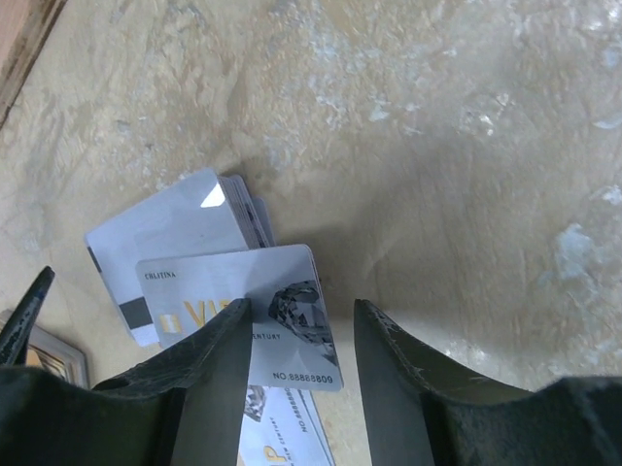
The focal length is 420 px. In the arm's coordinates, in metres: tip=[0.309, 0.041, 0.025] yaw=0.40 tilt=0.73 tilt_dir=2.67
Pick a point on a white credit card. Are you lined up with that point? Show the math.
White credit card: pixel (191, 285)
Spot straight below the gripper: (304, 313)
Offset right in the picture: about -0.046 m
Offset up in the picture: about 0.004 m
Picture right, in the arm's axes = (cos(yaw), sin(yaw)) = (cos(0.40), sin(0.40)) = (0.921, 0.389)
Picture up, in the arm's axes = (-sin(yaw), cos(yaw)) = (-0.389, 0.921)
Move = offset right * picture right + offset up * picture up = -0.046 * (0.921, 0.389) + 0.004 * (-0.389, 0.921) = (-0.044, -0.014) m
Goal = tip + move = (0.309, 0.041) + (-0.044, -0.014) = (0.265, 0.027) m
Distance to move = sqrt((-0.044)^2 + (-0.014)^2) = 0.046 m
Lined up (within 0.02 m)? 0.046 >= 0.02, so no
